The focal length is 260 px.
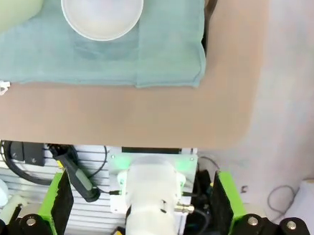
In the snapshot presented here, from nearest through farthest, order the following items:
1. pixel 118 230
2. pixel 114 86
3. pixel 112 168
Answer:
pixel 114 86
pixel 112 168
pixel 118 230

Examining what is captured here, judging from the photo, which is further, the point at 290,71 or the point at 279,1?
the point at 290,71

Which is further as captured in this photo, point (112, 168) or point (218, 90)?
point (112, 168)

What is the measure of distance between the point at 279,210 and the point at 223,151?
86.1cm

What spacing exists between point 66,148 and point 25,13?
41.8 centimetres

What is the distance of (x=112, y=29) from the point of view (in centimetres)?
36.0

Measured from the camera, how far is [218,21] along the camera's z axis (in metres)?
0.394

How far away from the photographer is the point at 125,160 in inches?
27.32

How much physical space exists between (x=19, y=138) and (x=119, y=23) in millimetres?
329

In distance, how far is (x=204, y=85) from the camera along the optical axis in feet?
1.468

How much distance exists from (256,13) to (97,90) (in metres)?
0.303

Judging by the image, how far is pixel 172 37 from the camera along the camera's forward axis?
400mm

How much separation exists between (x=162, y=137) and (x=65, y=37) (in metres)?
0.252

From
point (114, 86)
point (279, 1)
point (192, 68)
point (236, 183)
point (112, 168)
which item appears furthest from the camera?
point (236, 183)

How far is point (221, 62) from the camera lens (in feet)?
1.403

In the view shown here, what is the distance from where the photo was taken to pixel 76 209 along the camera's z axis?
805 mm

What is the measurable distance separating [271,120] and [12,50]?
4.865 ft

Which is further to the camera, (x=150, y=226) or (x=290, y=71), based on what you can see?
(x=290, y=71)

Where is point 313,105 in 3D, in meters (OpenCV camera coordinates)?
(1.005, -0.069, 1.468)

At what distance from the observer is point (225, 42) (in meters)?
0.410

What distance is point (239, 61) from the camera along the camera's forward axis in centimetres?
42.7

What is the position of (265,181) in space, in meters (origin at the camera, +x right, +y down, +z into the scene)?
(0.791, 0.467, 1.753)

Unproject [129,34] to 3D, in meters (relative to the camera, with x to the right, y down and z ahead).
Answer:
(-0.041, -0.130, 0.396)
